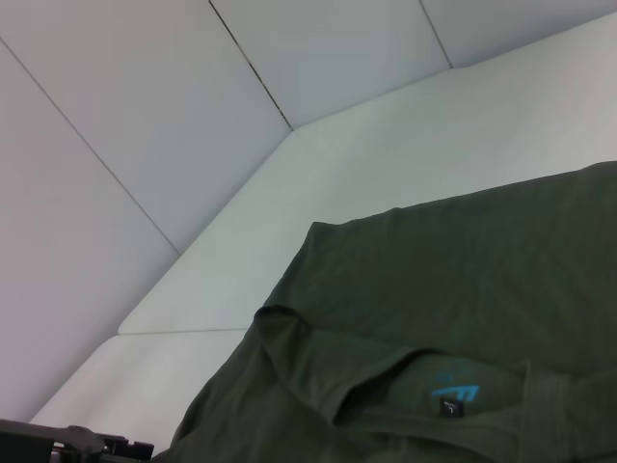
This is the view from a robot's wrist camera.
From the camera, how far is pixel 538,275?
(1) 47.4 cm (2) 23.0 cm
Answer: 1
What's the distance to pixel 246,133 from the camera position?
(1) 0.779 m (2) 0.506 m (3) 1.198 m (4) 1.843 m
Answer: 3
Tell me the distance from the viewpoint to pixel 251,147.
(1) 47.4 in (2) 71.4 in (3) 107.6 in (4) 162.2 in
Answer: 1
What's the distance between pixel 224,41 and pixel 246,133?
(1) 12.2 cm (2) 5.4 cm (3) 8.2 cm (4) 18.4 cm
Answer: 4
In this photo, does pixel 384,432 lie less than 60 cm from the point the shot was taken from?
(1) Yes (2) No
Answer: 1
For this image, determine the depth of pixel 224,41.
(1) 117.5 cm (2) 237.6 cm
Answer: 1
